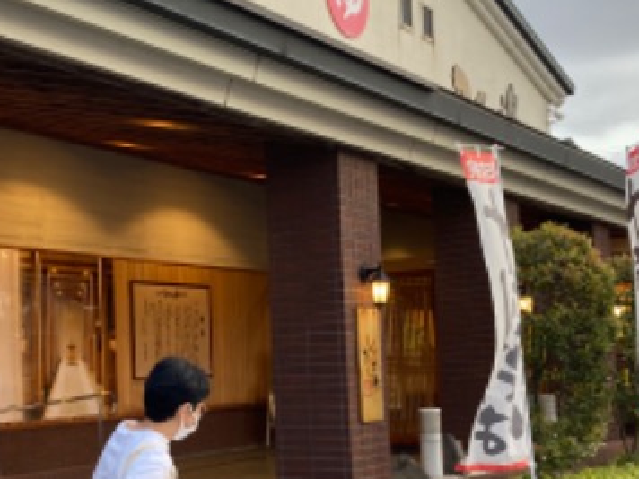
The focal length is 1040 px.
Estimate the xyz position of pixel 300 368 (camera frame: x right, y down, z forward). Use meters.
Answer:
(-0.17, 1.13, 9.08)

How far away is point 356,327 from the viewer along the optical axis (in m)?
9.08

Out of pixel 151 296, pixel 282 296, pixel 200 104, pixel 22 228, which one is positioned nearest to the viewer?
pixel 200 104

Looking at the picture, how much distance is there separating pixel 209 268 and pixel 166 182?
1.98m

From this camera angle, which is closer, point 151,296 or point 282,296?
point 282,296

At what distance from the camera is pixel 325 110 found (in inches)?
355

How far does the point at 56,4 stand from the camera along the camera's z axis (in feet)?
19.9

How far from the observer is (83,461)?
13270 millimetres

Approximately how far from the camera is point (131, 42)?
683 centimetres

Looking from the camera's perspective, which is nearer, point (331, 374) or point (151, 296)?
point (331, 374)

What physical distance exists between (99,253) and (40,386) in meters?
1.99

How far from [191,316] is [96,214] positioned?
310 cm

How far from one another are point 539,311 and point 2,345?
6.37 metres

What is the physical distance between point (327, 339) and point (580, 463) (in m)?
3.77

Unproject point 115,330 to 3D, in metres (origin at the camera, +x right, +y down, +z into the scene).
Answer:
(-2.88, 1.28, 14.44)

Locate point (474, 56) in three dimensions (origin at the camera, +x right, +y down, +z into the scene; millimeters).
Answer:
(3041, -3619, 21594)

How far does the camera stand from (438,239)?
12960 millimetres

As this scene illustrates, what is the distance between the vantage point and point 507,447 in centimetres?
806

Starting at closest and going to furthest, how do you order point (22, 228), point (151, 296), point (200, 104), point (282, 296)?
point (200, 104), point (282, 296), point (22, 228), point (151, 296)

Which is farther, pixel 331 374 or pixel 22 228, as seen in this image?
pixel 22 228

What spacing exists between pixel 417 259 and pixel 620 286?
23.9 ft

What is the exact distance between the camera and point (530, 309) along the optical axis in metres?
10.6

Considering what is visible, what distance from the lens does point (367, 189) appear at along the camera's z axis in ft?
31.7
